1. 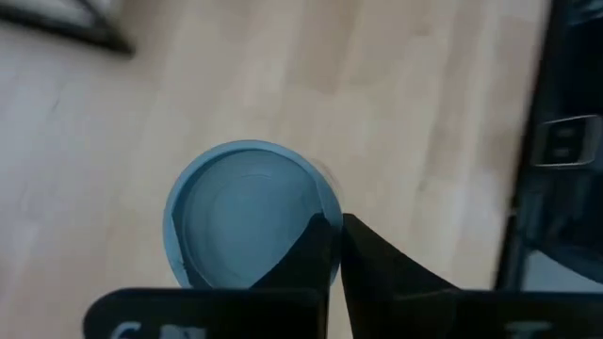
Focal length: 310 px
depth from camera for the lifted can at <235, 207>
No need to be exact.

~12 centimeters

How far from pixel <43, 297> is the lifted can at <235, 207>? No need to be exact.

~21 centimeters

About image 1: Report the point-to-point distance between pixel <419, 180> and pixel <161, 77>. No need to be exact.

~24 centimeters

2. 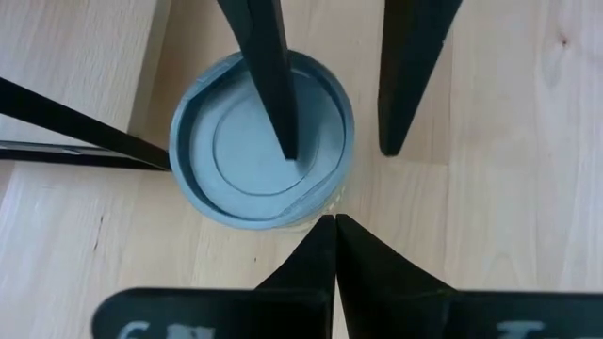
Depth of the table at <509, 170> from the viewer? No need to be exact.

~18 centimeters

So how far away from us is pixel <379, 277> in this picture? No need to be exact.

~6 centimeters

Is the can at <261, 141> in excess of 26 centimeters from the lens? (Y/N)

N

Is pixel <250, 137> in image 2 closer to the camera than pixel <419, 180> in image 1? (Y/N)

Y

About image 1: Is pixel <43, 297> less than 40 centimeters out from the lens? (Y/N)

Y

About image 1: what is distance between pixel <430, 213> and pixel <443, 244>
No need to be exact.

~3 centimeters

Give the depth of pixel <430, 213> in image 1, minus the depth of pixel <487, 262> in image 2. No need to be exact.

12 centimeters

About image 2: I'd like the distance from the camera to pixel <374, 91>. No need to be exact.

~19 centimeters

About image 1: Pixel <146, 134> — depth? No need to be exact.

~25 centimeters

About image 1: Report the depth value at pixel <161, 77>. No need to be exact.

~25 centimeters

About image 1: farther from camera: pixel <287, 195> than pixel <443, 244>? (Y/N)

N

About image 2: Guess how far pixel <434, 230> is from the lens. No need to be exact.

~18 centimeters

